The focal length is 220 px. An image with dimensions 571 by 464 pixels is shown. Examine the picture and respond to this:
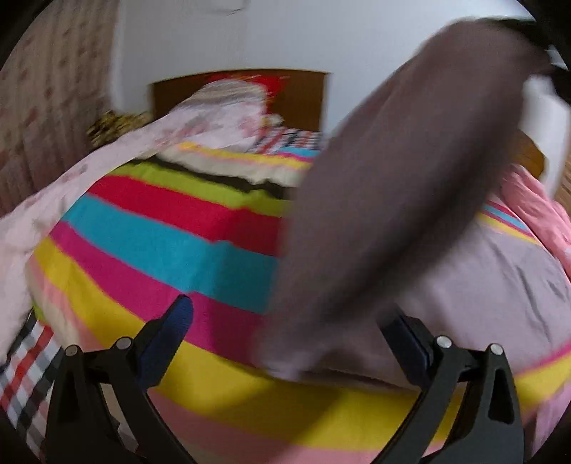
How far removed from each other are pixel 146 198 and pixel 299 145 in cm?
103.4

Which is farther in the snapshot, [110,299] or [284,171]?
[284,171]

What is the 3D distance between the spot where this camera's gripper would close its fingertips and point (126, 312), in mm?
141

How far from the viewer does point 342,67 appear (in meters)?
1.14

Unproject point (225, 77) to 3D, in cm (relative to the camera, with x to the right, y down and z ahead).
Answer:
(-39.4, -105.4, 116.7)

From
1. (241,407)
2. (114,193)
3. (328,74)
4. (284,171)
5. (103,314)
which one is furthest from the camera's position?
(328,74)

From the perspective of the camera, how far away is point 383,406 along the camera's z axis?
10.1 cm

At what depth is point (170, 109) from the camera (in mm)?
1452

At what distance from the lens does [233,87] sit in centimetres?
104.4

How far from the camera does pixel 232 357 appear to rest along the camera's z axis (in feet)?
0.43

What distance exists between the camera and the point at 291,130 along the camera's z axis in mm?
1388

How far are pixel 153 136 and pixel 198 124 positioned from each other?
0.966 ft

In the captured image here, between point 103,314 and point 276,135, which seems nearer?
point 103,314

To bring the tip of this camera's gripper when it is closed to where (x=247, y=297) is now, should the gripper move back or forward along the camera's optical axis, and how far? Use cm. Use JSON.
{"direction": "forward", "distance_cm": 4.2}

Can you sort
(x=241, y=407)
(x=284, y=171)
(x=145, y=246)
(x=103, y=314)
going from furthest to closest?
(x=284, y=171), (x=145, y=246), (x=103, y=314), (x=241, y=407)

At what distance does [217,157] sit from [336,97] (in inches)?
50.48

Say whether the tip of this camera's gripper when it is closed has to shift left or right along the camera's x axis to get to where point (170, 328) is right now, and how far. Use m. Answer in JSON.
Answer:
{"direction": "left", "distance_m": 0.050}

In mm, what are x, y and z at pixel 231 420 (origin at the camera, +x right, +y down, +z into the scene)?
(-32, 110, 94)

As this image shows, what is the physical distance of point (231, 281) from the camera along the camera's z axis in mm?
184

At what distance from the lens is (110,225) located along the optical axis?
219mm

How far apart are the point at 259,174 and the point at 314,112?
4.185 ft

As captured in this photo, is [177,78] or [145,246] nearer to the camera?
[145,246]

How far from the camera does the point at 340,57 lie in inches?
42.94

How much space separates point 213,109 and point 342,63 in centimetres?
91.3

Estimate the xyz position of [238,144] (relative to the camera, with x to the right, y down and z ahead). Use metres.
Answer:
(-0.198, -0.393, 0.880)

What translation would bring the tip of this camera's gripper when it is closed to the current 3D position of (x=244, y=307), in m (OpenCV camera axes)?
(-0.031, 0.022, 0.034)

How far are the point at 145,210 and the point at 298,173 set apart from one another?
255 mm
